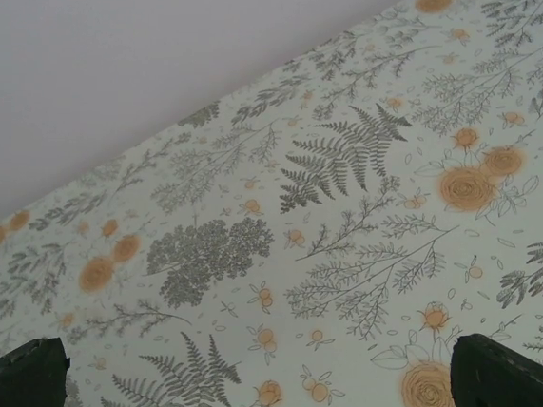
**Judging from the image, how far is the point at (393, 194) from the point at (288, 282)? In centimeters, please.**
about 12.4 cm

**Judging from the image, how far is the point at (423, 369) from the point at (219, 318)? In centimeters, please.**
about 16.7 cm

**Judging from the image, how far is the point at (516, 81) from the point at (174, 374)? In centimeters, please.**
about 41.8 cm

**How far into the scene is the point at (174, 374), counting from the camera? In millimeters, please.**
about 340 mm

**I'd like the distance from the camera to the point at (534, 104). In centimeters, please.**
about 39.0 cm

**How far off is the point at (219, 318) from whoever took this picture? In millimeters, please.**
about 357 mm

